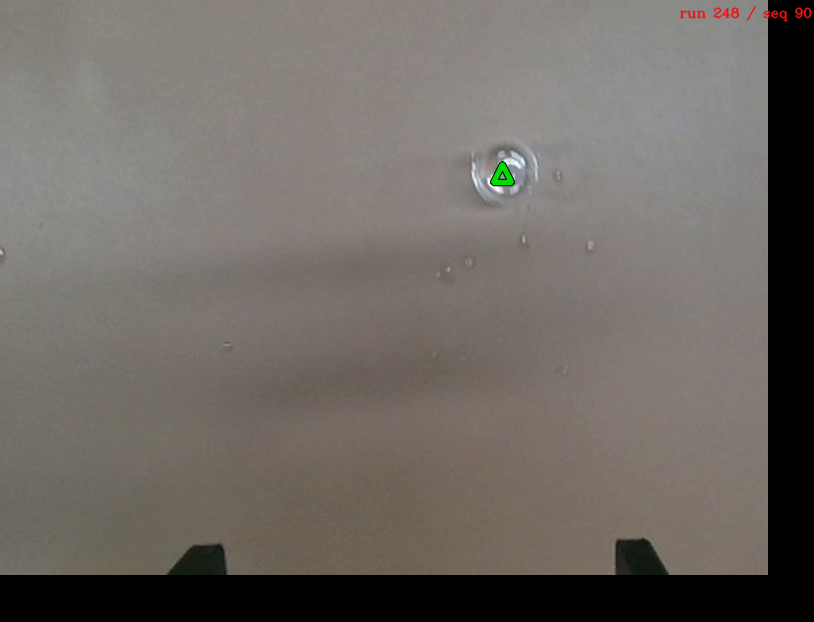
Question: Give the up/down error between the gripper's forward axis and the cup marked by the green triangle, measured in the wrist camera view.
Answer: 0.129 metres up.

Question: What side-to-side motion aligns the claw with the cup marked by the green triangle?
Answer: 0.044 metres to the right.

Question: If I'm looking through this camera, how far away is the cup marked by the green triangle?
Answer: 0.569 metres.

